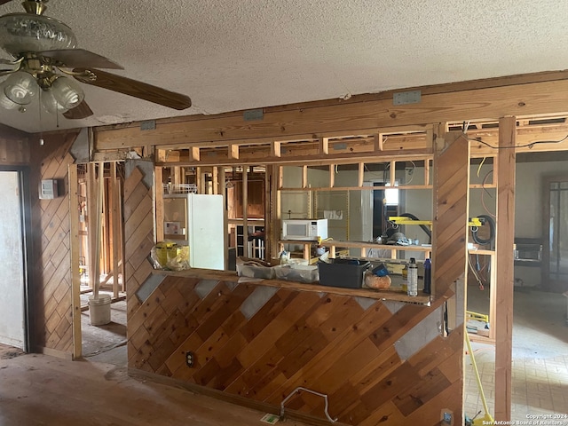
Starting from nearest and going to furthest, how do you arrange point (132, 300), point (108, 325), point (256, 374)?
point (256, 374), point (132, 300), point (108, 325)

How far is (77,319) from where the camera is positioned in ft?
14.0

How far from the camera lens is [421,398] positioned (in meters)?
2.69

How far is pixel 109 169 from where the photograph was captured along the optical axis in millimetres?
7742

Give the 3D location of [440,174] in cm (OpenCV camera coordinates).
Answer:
(104, -26, 264)

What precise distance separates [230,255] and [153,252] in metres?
4.47

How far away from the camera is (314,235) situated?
582 centimetres

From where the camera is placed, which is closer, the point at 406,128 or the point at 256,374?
the point at 406,128

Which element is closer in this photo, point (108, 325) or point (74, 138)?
point (74, 138)

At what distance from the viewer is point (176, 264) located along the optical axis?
12.1ft

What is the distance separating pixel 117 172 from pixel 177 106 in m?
5.82

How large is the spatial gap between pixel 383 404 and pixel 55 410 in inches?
104

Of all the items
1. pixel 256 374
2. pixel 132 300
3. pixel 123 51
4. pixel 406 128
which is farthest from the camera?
pixel 132 300

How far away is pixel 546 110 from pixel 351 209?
22.1 feet

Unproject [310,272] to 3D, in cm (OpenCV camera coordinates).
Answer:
(21, 47, 314)

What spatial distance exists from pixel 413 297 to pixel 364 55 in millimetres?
1591

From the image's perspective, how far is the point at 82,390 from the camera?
11.8ft

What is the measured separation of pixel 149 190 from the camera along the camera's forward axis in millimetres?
3768

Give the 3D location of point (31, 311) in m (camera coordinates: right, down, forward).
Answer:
(-2.85, 1.11, 4.48)

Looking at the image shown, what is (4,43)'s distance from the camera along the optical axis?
132 cm

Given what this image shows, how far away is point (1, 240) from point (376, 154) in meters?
4.33

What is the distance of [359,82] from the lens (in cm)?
268
